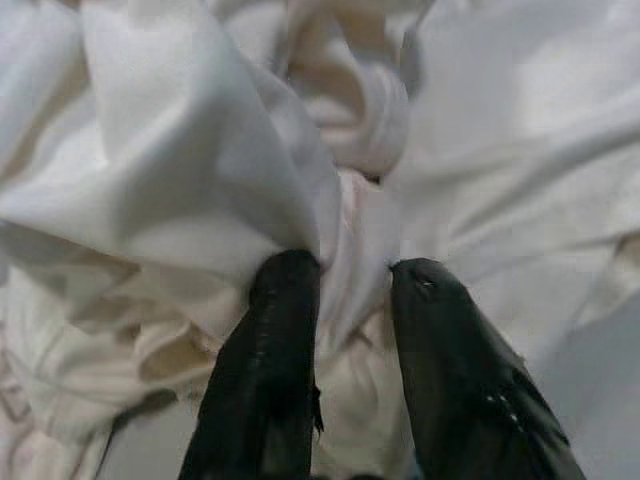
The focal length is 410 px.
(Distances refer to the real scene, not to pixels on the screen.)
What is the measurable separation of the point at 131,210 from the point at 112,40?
1.32 inches

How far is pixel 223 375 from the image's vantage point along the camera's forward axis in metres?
0.065

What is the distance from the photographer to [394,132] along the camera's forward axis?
11.8 centimetres

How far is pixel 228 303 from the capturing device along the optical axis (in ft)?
0.312

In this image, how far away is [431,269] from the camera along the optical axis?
0.087 metres

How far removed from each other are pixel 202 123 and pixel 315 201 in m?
0.037

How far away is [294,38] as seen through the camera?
10.3cm

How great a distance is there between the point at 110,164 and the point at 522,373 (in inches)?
3.07

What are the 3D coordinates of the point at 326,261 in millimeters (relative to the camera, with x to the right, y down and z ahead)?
(1, 4, 99)

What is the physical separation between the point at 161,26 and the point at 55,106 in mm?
38

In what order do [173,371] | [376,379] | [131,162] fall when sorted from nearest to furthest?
[131,162] → [376,379] → [173,371]

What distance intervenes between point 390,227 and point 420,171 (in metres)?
0.022

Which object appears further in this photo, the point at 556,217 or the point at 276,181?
the point at 556,217

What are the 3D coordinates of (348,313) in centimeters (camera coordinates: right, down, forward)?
(0.7, 1.7, 10.0)

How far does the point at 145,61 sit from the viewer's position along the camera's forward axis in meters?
0.073

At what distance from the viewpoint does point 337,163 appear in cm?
11.6

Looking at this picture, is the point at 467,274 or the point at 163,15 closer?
the point at 163,15

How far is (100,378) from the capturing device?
5.88 inches

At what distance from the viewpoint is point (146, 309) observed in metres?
0.114

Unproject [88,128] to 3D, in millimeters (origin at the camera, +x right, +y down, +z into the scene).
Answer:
(-52, -26, 89)

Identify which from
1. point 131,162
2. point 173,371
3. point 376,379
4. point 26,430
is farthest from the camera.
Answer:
point 26,430

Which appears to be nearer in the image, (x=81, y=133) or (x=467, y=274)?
(x=81, y=133)

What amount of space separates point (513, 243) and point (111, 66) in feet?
0.342
